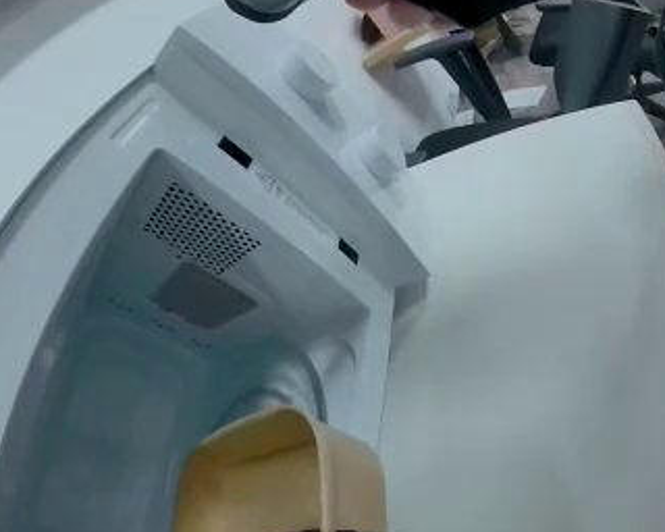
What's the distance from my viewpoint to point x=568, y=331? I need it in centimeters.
Roughly 17.6 centimeters from the viewpoint.
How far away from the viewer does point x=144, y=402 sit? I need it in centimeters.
About 30.4 centimeters from the camera.
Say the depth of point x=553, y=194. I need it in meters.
Close to 0.250 meters.
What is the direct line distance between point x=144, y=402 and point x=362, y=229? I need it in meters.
Close to 0.303 meters.
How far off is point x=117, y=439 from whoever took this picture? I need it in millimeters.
I'd estimate 267 millimeters.
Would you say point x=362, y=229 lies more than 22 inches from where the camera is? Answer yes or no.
no
